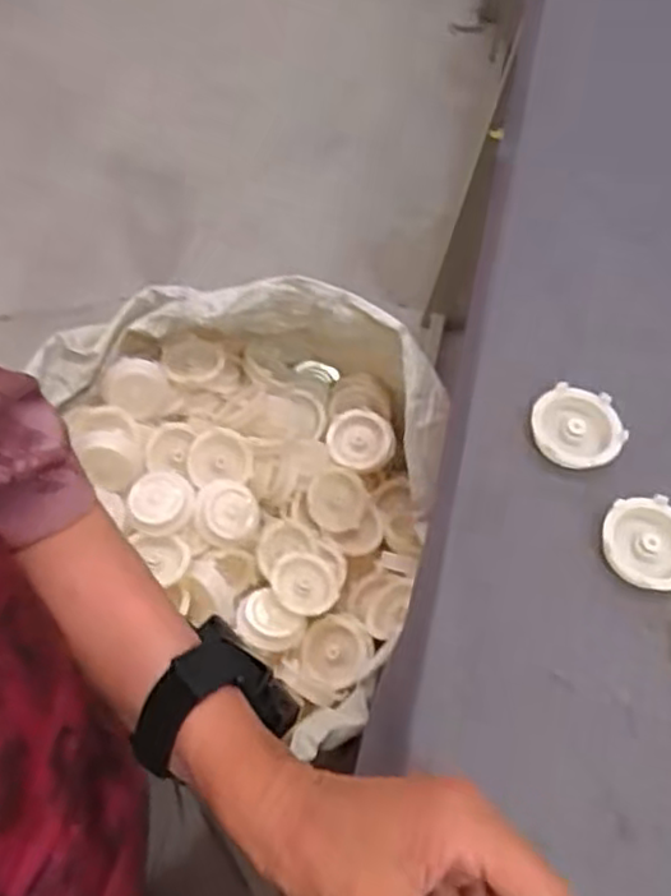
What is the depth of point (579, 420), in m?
0.530
